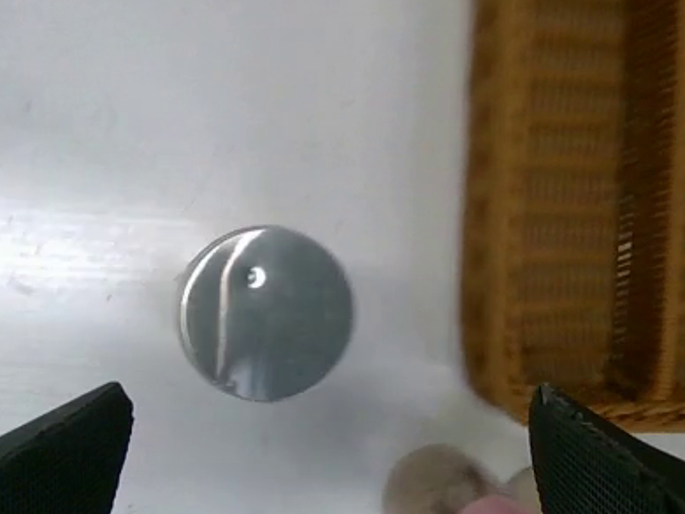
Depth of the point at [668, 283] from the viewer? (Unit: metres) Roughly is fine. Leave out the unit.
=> 0.36
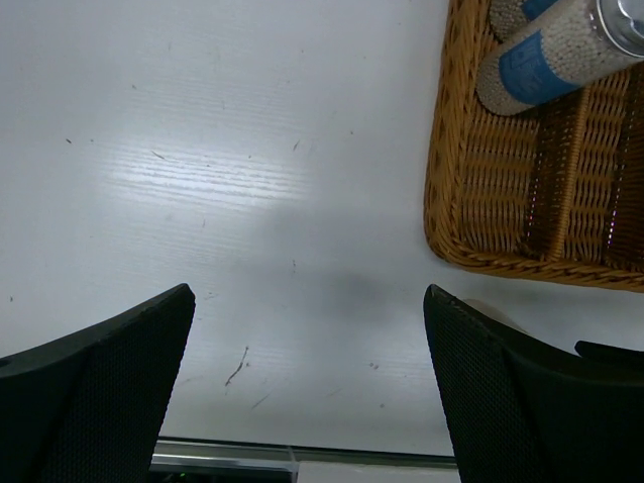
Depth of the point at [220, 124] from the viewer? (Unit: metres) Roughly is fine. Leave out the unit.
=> 0.33
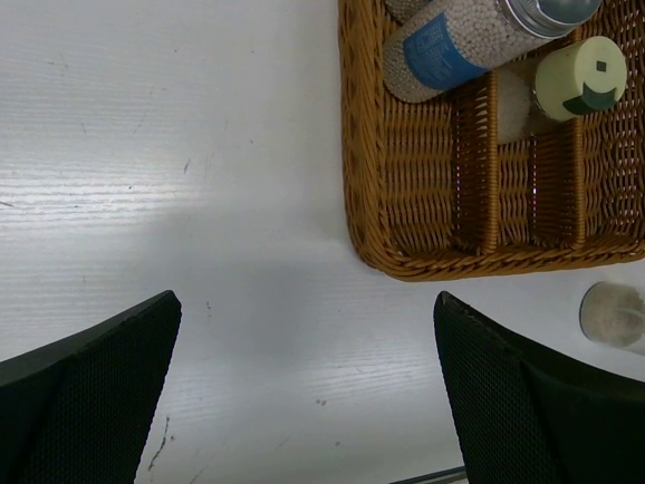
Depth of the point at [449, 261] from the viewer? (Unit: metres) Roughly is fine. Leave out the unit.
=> 0.32
